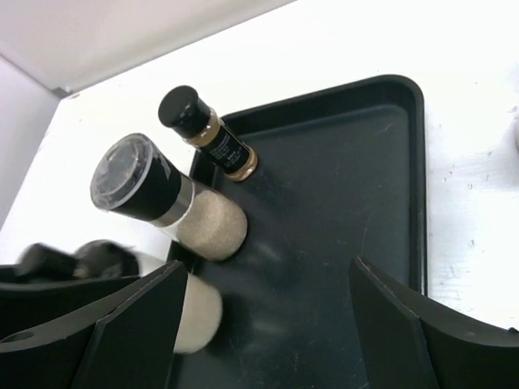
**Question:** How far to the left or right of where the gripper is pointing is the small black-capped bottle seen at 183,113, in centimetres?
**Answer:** left by 7.4 cm

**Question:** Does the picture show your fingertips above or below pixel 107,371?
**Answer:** above

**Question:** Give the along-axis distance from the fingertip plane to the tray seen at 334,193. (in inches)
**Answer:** 5.6 in

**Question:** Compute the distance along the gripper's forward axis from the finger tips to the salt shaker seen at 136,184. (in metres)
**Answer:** 0.097 m

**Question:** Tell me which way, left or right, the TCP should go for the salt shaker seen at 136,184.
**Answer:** left

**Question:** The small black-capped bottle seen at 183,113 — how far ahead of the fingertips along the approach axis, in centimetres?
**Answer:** 18.0 cm

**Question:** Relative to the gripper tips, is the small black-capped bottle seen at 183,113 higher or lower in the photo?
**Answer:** higher

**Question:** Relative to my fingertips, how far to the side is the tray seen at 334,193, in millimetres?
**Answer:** right by 56 mm

